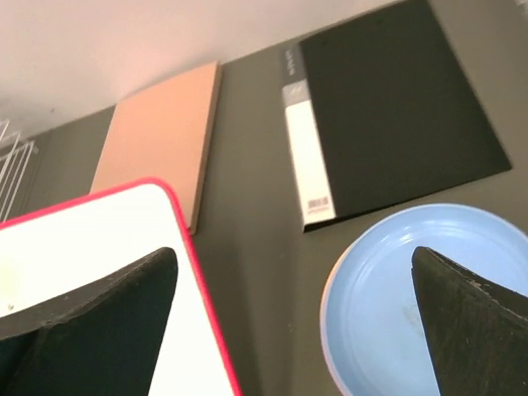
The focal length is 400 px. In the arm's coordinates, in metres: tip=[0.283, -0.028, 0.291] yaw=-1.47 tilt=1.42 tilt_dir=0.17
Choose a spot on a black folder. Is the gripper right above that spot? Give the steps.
Black folder: at (400, 98)
Where the gripper would land: (402, 360)
Offset right in the picture ≈ 0.037 m
Offset up in the picture ≈ 0.313 m
Picture right, in the arm's axes = (cos(yaw), sin(yaw)) = (cos(-1.47), sin(-1.47)) = (0.101, -0.995)
Picture up, in the arm's axes = (-sin(yaw), cos(yaw)) = (0.995, 0.101)
Move = offset right · picture right + offset up · picture up = 0.037 · (0.101, -0.995) + 0.313 · (0.995, 0.101) = (0.315, -0.005) m
Goal = tip + move = (0.283, -0.028) + (0.315, -0.005) = (0.598, -0.033) m
Distance to move = √(0.315² + (-0.005)²) = 0.315 m
Lined up (within 0.02 m)? 0.315 ≥ 0.02, so no
